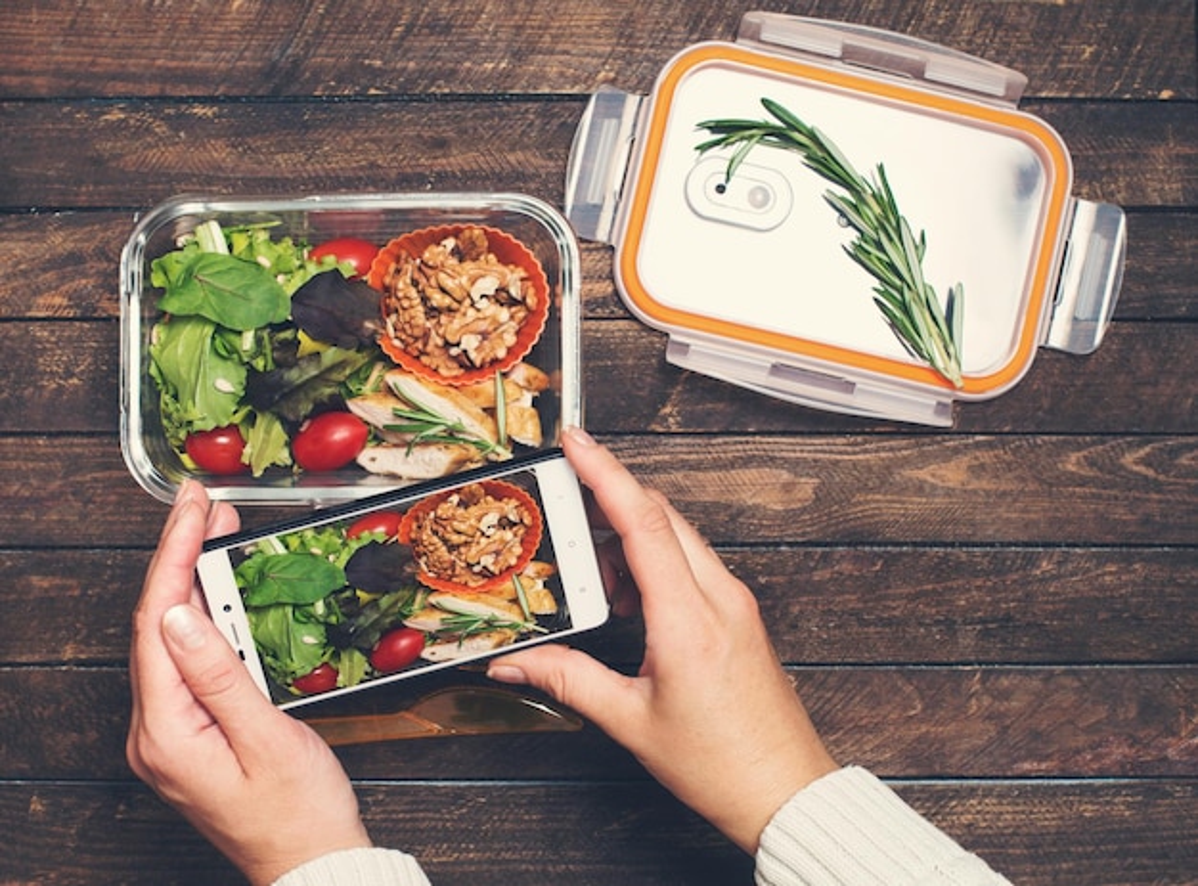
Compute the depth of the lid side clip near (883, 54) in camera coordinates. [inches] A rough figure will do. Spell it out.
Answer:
Twenty-eight inches
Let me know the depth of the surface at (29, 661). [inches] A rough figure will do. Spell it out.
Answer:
Twenty-nine inches
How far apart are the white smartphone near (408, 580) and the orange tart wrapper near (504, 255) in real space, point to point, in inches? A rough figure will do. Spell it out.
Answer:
Five inches
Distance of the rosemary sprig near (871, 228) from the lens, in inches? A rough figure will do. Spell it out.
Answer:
Twenty-eight inches
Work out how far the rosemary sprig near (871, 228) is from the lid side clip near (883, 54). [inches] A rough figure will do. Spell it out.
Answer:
Three inches
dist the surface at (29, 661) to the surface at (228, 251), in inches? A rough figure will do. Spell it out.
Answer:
Eight inches
